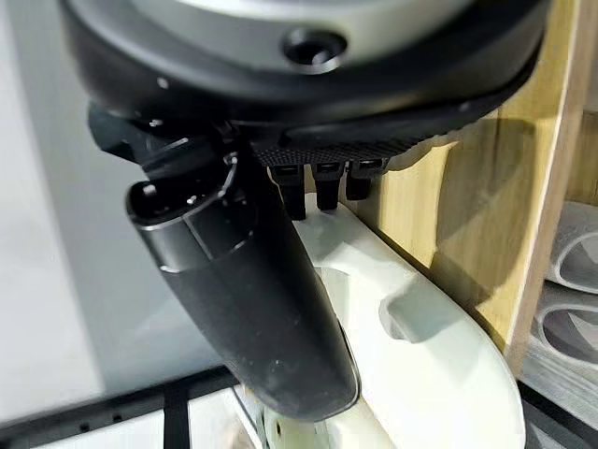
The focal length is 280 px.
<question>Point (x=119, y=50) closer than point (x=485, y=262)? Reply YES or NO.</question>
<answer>YES</answer>
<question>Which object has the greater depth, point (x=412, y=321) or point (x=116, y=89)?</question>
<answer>point (x=412, y=321)</answer>
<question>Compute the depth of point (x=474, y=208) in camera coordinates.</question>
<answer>12.5 cm</answer>
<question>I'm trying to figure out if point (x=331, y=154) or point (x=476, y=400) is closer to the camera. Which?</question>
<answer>point (x=331, y=154)</answer>
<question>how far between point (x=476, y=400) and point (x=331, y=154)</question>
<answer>11.9 cm</answer>
